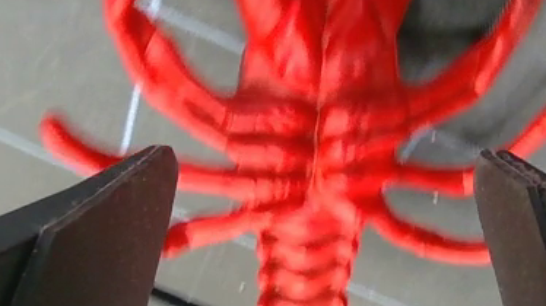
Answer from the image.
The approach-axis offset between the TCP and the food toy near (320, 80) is 2.6 cm.
